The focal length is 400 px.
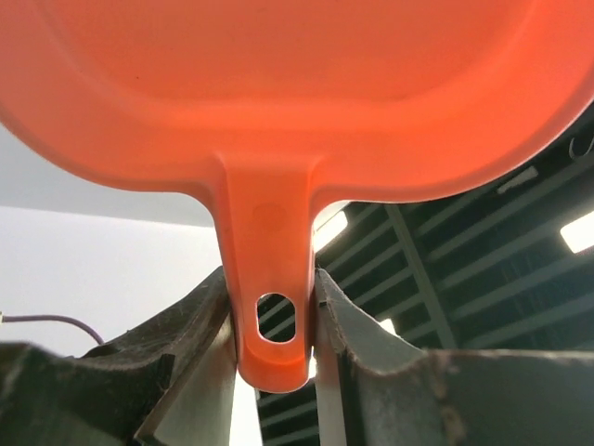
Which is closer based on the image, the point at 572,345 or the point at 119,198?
the point at 119,198

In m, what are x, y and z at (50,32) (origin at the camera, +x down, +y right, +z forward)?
(-0.044, -0.057, 0.091)

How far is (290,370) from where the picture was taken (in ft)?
0.377

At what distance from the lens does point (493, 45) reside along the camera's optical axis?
0.090 metres

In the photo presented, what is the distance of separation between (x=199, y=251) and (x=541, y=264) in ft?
4.812

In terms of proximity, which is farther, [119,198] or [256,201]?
[119,198]

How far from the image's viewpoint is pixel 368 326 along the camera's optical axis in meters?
0.088

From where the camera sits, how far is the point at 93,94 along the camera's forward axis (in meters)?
0.096

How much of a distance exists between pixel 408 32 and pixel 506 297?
2.047 m

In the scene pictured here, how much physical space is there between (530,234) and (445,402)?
2032 mm

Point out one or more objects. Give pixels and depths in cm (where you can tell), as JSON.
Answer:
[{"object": "handle", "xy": [270, 316]}, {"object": "pan", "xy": [286, 84], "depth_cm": 9.6}]

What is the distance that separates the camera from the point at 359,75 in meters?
0.095

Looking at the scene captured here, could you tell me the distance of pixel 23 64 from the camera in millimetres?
89

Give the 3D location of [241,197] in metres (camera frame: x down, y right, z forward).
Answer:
(-0.006, -0.013, 0.095)

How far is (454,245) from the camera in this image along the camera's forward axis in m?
2.094

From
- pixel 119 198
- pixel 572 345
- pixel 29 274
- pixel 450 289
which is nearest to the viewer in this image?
pixel 29 274

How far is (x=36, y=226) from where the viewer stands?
37.90 inches

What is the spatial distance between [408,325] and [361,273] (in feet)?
1.523
